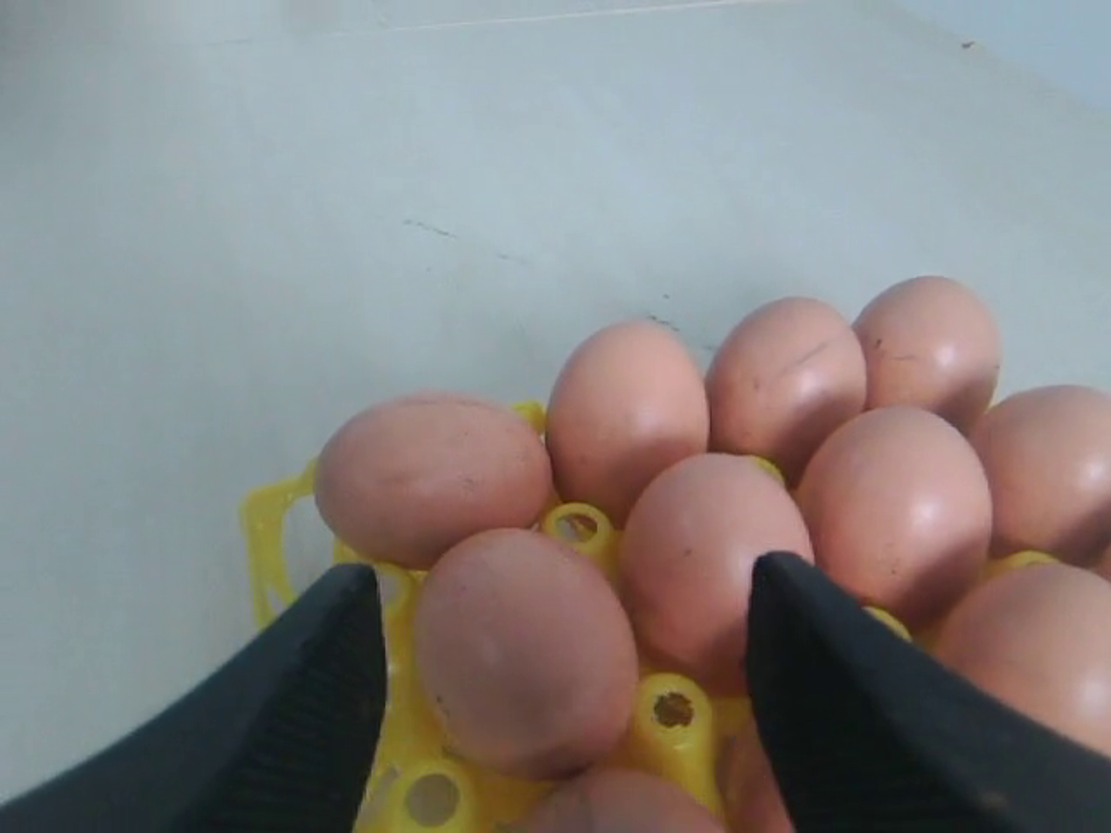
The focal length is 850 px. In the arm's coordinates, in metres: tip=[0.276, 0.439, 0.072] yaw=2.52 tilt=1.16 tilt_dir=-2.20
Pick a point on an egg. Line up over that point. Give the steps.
Egg: pixel (521, 651)
Spot straight below the gripper: (550, 757)
Error right in the image ≈ -0.005 m
Error up in the image ≈ 0.016 m
Image right, in the arm's axes = (cos(yaw), sin(yaw)) = (cos(2.52), sin(2.52)) = (-0.813, 0.582)
Image up, in the arm's axes = (-sin(yaw), cos(yaw)) = (-0.582, -0.813)
Move = error right · image right + error up · image up = -0.005 · (-0.813, 0.582) + 0.016 · (-0.582, -0.813) = (-0.005, -0.016) m
New position = tip + move = (0.276, 0.439) + (-0.005, -0.016) = (0.271, 0.423) m
Length of the move = √((-0.005)² + (-0.016)²) = 0.017 m
Lined up before the move (within 0.02 m)? 0.017 < 0.02, so yes
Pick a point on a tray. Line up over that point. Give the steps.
Tray: pixel (280, 521)
Spot straight below the gripper: (550, 757)
Error right in the image ≈ -0.067 m
Error up in the image ≈ 0.069 m
Image right, in the arm's axes = (cos(yaw), sin(yaw)) = (cos(2.52), sin(2.52)) = (-0.813, 0.582)
Image up, in the arm's axes = (-sin(yaw), cos(yaw)) = (-0.582, -0.813)
Move = error right · image right + error up · image up = -0.067 · (-0.813, 0.582) + 0.069 · (-0.582, -0.813) = (0.014, -0.095) m
New position = tip + move = (0.276, 0.439) + (0.014, -0.095) = (0.290, 0.344) m
Length of the move = √(0.014² + (-0.095)²) = 0.096 m
Lined up before the move (within 0.02 m)? 0.096 ≥ 0.02, so no
